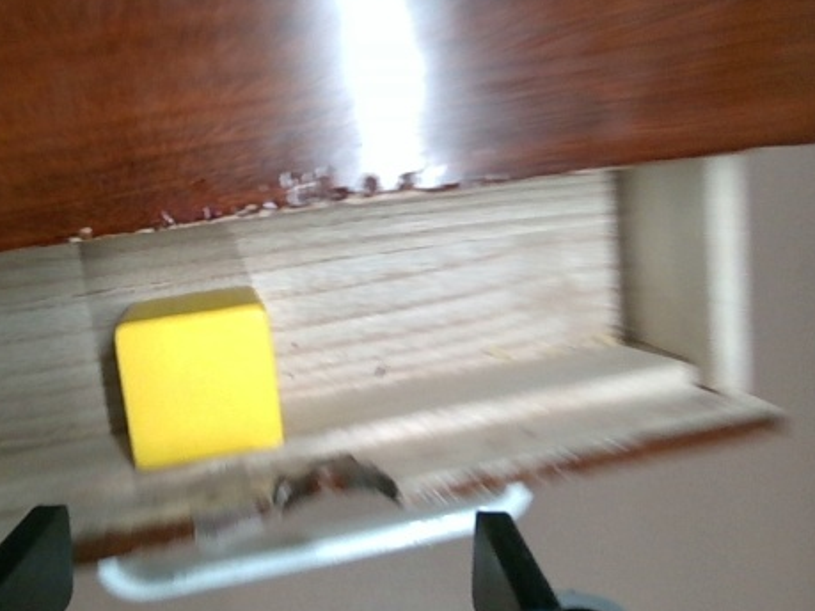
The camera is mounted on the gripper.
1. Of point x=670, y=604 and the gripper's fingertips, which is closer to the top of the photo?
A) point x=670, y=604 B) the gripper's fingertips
B) the gripper's fingertips
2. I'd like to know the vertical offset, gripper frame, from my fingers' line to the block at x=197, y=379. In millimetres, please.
17 millimeters up
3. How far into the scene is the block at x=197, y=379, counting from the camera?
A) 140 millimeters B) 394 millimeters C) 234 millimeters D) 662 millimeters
C) 234 millimeters
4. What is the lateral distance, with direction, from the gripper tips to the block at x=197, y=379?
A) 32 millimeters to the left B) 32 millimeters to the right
A) 32 millimeters to the left
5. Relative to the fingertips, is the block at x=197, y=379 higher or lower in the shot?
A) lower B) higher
B) higher
